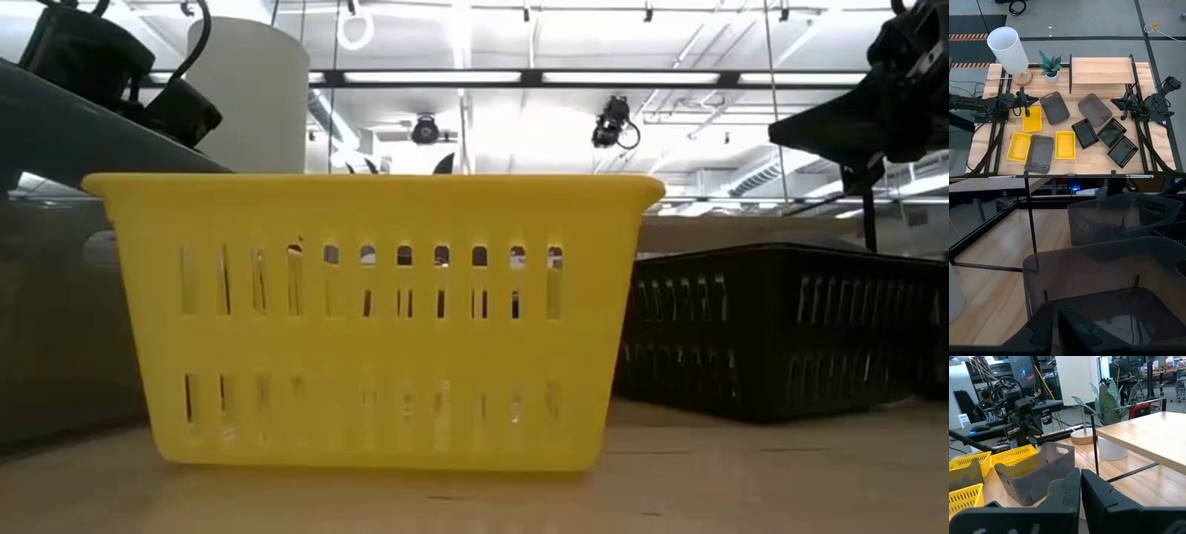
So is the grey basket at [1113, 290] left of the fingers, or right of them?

Right

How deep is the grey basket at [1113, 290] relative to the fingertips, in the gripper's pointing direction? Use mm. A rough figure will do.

Approx. 172 millimeters

